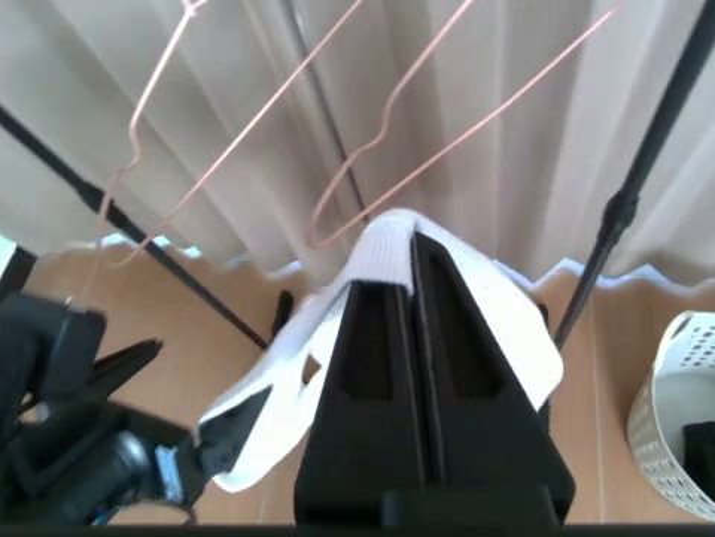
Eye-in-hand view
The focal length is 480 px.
Can you estimate how far the surface at (191, 270) is from the surface at (675, 297)?
a) 230.3cm b) 148.0cm
b
How far does the surface at (526, 269) sit from the surface at (91, 38)?
a) 441.8cm b) 108.0cm c) 218.5cm
b
Looking at this photo, is the surface at (91, 38) or the surface at (526, 269) farther from where the picture was taken?
a) the surface at (526, 269) b) the surface at (91, 38)
a
Find the real distance, not the image one, between the surface at (219, 129) and the surface at (550, 111).
a) 60.7cm b) 8.9cm c) 16.9cm d) 32.0cm
a
Please tell me whether the surface at (191, 270) or the surface at (550, 111) is farther from the camera.
a) the surface at (550, 111) b) the surface at (191, 270)
b
